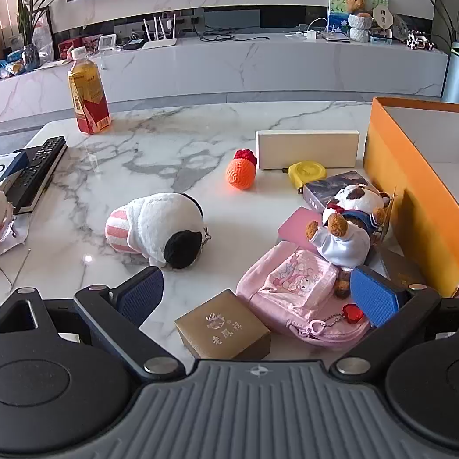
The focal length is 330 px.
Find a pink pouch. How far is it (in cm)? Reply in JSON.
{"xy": [297, 289], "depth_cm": 28.1}
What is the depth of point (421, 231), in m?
0.309
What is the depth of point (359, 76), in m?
1.781
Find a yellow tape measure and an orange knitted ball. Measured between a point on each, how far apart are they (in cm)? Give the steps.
Yellow tape measure: at (307, 172), depth ≈ 45.1 cm
Orange knitted ball: at (240, 173), depth ≈ 43.4 cm
Difference in the image plane ≈ 9.2 cm
Depth difference = 45.1 − 43.4 = 1.7 cm
Total distance = √(difference in the image plane² + depth difference²) = √(9.2² + 1.7²) = 9.4 cm
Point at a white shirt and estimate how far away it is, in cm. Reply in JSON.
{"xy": [345, 247], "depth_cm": 27.0}
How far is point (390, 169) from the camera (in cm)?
38.7
